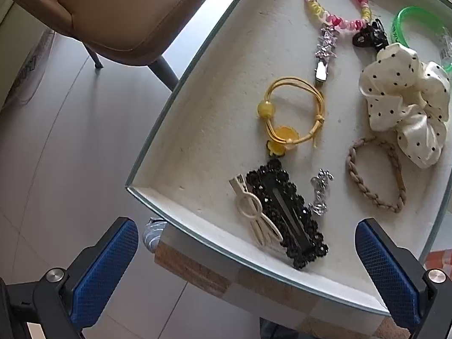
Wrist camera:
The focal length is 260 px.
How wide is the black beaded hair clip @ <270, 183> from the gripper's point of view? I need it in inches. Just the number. 1.0
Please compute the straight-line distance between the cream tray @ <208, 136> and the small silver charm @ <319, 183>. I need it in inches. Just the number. 3.5
